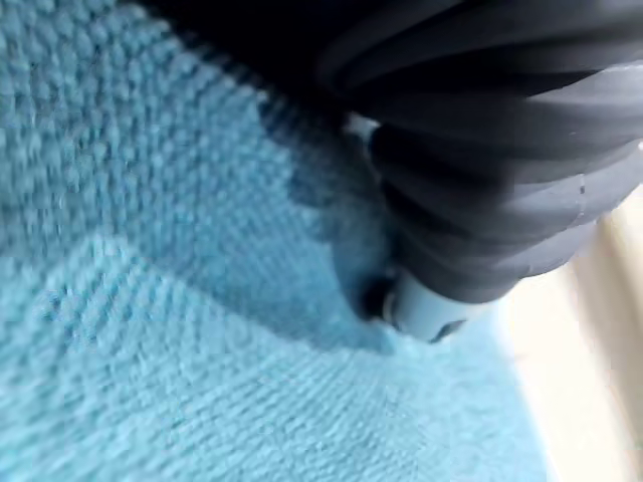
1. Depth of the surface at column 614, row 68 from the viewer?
Approx. 5.5 centimetres.
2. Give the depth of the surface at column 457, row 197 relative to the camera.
Approx. 7.4 centimetres.
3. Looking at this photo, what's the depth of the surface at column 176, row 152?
Approx. 7.8 centimetres.
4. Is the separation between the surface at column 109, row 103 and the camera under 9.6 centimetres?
Yes.
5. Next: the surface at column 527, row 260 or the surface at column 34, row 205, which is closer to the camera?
The surface at column 34, row 205.
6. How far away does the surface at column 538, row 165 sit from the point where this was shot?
Approx. 6.5 centimetres.
